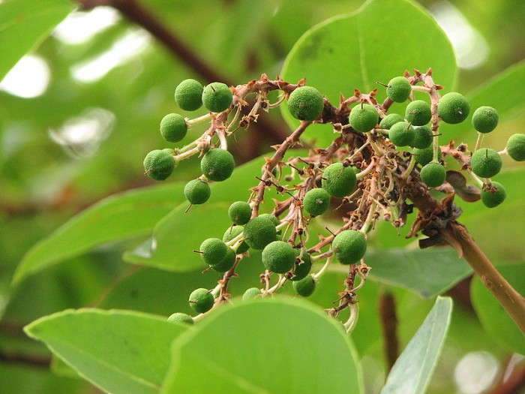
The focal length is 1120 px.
Can you measure the unripe green fruit seen at [306, 103] to the glossy green leaf seen at [421, 353]?

~6 cm.

